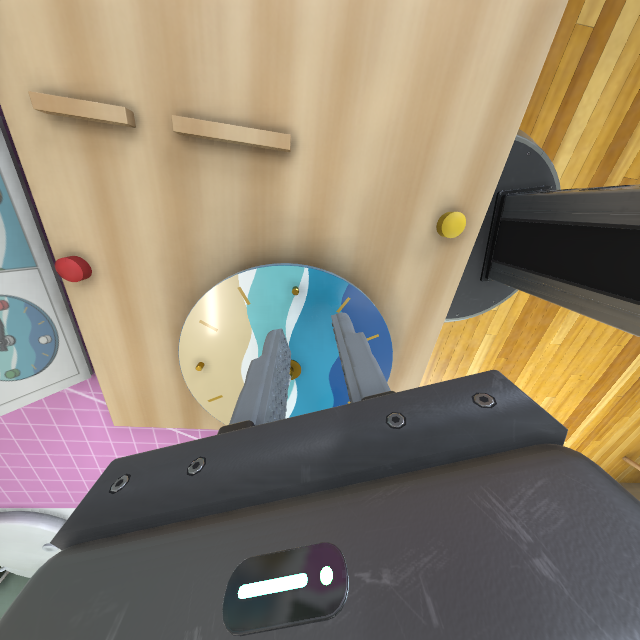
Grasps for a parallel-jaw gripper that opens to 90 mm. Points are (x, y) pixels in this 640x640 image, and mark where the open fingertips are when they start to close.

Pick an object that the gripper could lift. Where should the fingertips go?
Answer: [[57, 242], [93, 292]]

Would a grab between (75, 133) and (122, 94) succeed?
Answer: No

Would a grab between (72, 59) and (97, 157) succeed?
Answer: Yes

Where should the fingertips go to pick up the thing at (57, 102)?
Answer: [[80, 77], [96, 144]]

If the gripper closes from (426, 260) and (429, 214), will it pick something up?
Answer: No

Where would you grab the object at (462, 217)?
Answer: [[440, 250], [458, 195]]

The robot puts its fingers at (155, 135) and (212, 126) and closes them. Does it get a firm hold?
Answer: No

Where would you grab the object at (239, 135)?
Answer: [[235, 104], [236, 165]]

